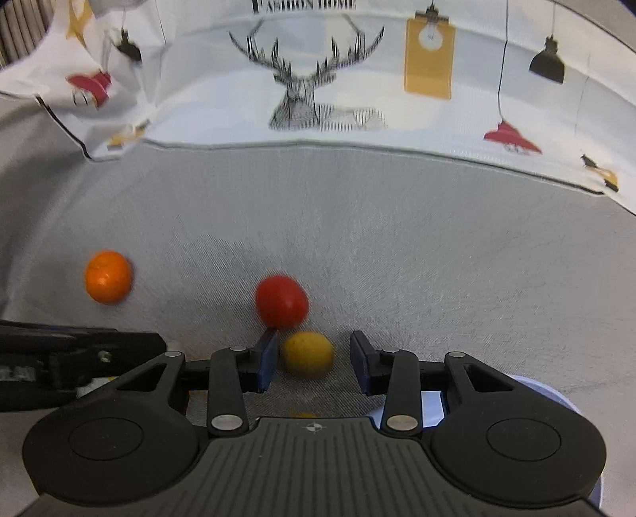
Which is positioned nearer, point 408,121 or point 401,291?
point 401,291

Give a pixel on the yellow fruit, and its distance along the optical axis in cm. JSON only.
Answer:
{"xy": [308, 353], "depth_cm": 15.6}

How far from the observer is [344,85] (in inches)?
12.56

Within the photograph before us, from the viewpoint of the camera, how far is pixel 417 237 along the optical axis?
0.683ft

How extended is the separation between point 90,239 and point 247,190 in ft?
0.525

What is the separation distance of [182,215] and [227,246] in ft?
0.191

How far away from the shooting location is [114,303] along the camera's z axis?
0.599 ft

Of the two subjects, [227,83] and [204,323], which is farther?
[227,83]

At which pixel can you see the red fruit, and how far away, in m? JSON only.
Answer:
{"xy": [282, 301], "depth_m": 0.169}

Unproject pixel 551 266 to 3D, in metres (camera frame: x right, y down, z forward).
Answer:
(0.192, 0.000, 0.185)

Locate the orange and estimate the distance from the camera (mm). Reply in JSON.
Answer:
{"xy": [107, 276], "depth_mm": 173}

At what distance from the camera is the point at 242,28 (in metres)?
0.288

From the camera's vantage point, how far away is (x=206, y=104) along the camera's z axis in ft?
1.072

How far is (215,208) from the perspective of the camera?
9.12 inches

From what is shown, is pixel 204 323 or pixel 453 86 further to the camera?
pixel 453 86

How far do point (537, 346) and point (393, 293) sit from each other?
11.2cm

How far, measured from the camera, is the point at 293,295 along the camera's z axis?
17.2 centimetres

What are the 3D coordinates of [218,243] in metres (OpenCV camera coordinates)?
(-0.071, -0.017, 0.214)

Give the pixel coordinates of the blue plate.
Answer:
(552, 397)

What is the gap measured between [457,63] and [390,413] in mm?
396

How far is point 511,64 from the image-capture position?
25.3 cm
